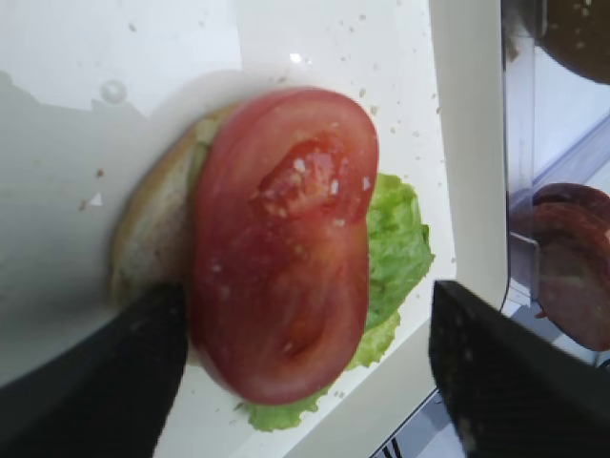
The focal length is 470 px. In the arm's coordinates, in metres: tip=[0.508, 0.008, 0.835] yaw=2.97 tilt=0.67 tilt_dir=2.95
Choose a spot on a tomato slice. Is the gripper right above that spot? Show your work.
Tomato slice: pixel (287, 243)
Spot straight below the gripper: (280, 293)
Gap right in the image ≈ 0.005 m
Gap up in the image ≈ 0.013 m
Image right, in the arm's axes = (cos(yaw), sin(yaw)) = (cos(2.97), sin(2.97)) = (-0.985, 0.171)
Image up, in the arm's axes = (-sin(yaw), cos(yaw)) = (-0.171, -0.985)
Move = gap right × image right + gap up × image up = 0.005 × (-0.985, 0.171) + 0.013 × (-0.171, -0.985) = (-0.007, -0.012) m
Goal = tip + move = (0.508, 0.008) + (-0.007, -0.012) = (0.501, -0.004) m
Distance to move = √((-0.007)² + (-0.012)²) = 0.014 m
Lined up (within 0.02 m)? 0.014 < 0.02, so yes
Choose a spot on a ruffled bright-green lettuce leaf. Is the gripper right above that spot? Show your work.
Ruffled bright-green lettuce leaf: pixel (396, 243)
Spot straight below the gripper: (280, 293)
Gap right in the image ≈ 0.055 m
Gap up in the image ≈ -0.004 m
Image right, in the arm's axes = (cos(yaw), sin(yaw)) = (cos(2.97), sin(2.97)) = (-0.985, 0.171)
Image up, in the arm's axes = (-sin(yaw), cos(yaw)) = (-0.171, -0.985)
Move = gap right × image right + gap up × image up = 0.055 × (-0.985, 0.171) + (-0.004) × (-0.171, -0.985) = (-0.053, 0.013) m
Goal = tip + move = (0.508, 0.008) + (-0.053, 0.013) = (0.455, 0.021) m
Distance to move = √((-0.053)² + 0.013²) = 0.055 m
Lined up (within 0.02 m)? 0.055 ≥ 0.02, so no
